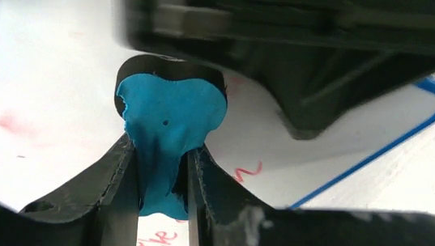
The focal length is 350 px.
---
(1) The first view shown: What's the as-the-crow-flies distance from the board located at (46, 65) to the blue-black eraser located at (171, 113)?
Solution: roughly 0.049m
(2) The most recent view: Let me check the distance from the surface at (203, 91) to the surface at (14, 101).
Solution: roughly 0.076m
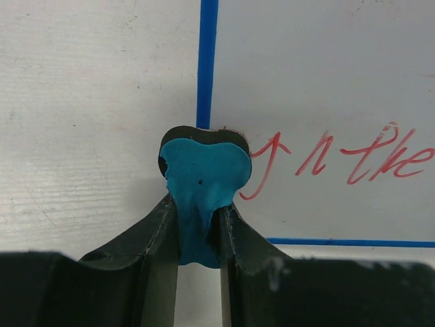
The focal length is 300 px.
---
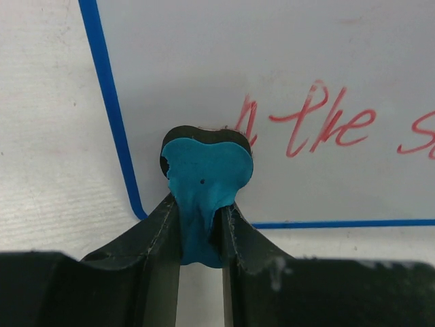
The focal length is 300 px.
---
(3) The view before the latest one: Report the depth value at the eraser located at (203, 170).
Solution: roughly 0.113m
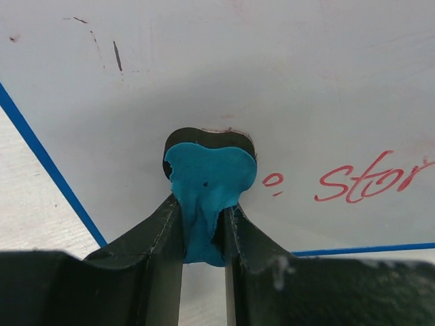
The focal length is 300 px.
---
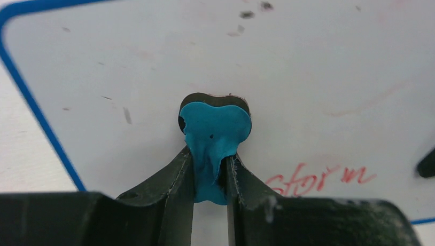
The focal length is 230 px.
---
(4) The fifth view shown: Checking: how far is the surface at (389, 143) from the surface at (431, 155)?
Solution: roughly 0.036m
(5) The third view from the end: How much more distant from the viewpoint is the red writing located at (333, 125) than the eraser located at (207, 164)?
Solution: roughly 0.022m
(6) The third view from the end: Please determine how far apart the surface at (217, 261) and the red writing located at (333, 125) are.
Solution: roughly 0.082m
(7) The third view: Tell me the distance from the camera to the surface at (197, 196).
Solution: roughly 0.120m
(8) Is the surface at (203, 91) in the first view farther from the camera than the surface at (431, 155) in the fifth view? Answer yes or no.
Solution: no
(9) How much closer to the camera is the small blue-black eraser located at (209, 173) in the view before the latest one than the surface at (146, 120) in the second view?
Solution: 0.061m
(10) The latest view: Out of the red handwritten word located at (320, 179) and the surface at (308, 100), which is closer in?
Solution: the surface at (308, 100)
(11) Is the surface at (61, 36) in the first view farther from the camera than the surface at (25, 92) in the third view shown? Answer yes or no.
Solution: no
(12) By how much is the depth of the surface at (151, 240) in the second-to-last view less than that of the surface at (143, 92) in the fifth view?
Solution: 0.042m
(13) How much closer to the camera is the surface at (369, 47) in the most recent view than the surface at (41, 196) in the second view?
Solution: 0.022m
